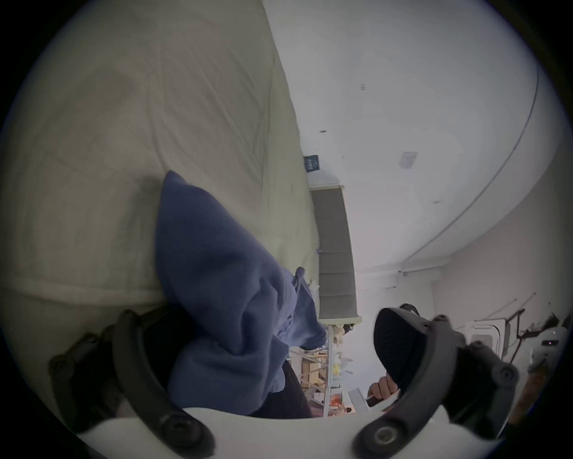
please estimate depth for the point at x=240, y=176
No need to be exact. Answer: 19 centimeters
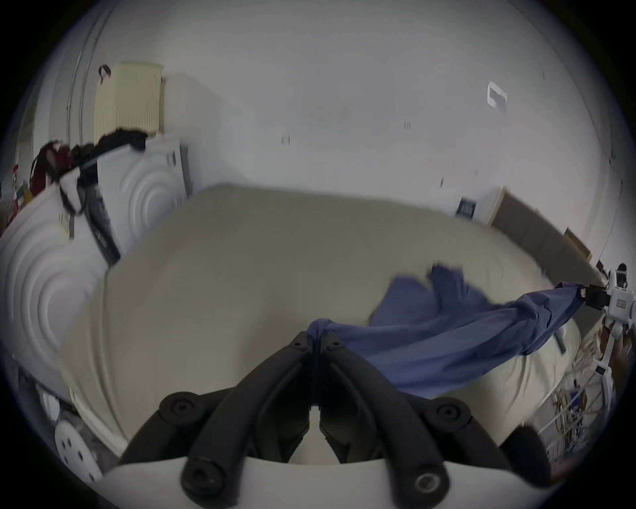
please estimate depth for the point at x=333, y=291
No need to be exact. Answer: 41 centimeters
